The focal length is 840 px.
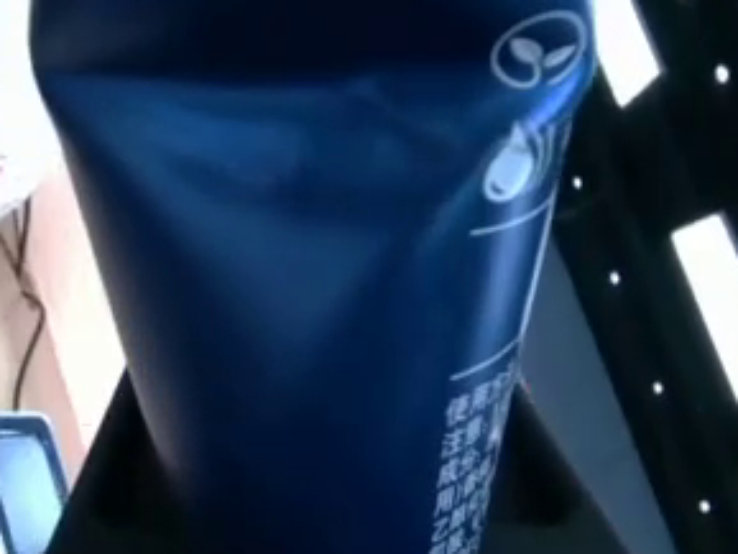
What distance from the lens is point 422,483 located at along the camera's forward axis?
0.207 feet

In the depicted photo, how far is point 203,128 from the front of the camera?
2.05 inches

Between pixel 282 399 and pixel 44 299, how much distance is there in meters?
0.794

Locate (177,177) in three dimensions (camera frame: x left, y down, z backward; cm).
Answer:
(1.2, -0.6, -5.2)

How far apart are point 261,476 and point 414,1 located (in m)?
0.034

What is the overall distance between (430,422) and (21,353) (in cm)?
67.9

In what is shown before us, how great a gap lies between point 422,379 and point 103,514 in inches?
1.49

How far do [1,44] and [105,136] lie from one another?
62.2 cm

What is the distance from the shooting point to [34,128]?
0.589 m

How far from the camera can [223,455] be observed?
0.200 ft

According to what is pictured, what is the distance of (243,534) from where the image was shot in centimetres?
6.4

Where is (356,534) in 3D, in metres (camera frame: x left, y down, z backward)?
(0.001, 0.020, -0.064)

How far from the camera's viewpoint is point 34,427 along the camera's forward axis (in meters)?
0.448

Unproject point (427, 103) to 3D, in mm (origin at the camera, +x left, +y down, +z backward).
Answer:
(-3, -11, -53)

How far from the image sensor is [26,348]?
2.266 feet

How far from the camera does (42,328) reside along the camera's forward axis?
751mm

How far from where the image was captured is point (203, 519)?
64 mm

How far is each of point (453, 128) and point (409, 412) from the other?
0.065 ft
